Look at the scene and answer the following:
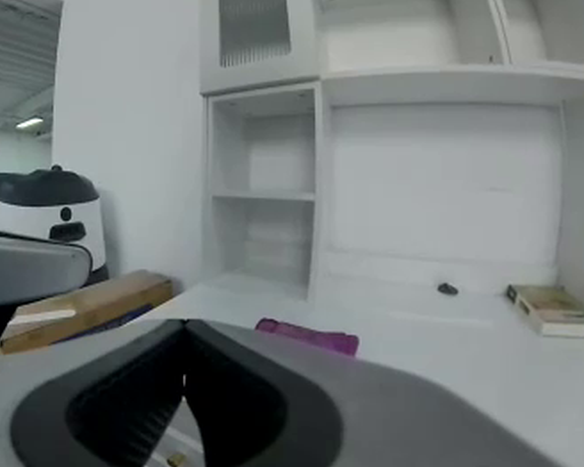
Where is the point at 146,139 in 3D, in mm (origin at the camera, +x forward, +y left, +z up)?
(929, 570, 377)

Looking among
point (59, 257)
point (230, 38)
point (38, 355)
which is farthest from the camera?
point (230, 38)

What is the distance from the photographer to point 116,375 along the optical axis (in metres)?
0.06

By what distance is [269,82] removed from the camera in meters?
0.55

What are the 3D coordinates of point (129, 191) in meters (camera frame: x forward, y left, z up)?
(0.997, 0.688, 0.168)

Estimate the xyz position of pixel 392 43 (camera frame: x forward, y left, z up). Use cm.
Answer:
(68.1, -32.3, 50.6)

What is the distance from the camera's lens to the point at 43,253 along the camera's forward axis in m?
0.09

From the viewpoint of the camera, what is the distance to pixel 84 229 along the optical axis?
80.8 centimetres

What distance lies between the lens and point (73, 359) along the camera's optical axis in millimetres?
61

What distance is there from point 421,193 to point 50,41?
326.0 centimetres

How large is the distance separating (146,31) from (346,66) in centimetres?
85.7

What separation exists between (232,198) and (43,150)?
563.8 centimetres

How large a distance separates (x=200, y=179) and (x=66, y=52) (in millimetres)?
1324

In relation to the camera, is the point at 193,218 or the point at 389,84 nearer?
the point at 389,84

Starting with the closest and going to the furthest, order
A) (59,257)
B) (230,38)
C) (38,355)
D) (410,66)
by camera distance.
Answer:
(38,355)
(59,257)
(410,66)
(230,38)

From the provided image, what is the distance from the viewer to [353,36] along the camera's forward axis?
69.9 cm

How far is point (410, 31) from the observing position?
26.11 inches

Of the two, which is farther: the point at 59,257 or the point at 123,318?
the point at 123,318

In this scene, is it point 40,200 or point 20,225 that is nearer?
point 20,225

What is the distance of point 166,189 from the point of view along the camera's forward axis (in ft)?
3.09

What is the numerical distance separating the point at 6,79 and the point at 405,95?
14.624ft

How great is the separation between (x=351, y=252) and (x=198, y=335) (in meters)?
0.75

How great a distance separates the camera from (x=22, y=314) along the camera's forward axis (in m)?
0.46
